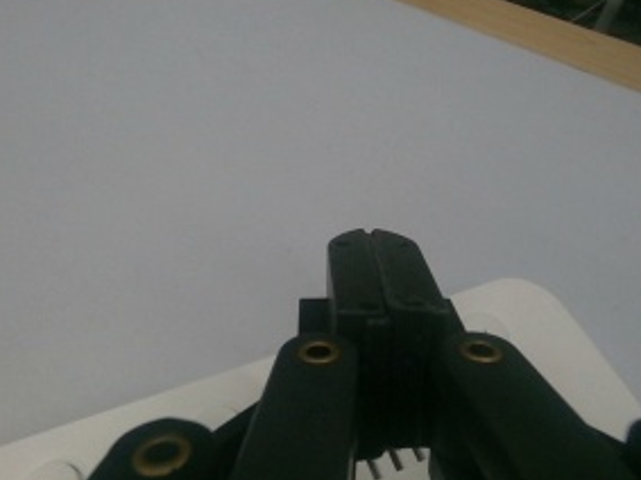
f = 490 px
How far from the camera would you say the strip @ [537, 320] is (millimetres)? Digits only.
158
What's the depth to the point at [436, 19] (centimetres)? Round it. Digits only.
34
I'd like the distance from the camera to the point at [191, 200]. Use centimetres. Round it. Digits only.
23
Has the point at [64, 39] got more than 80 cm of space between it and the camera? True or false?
false
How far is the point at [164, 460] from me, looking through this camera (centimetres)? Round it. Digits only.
5
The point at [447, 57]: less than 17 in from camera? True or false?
true
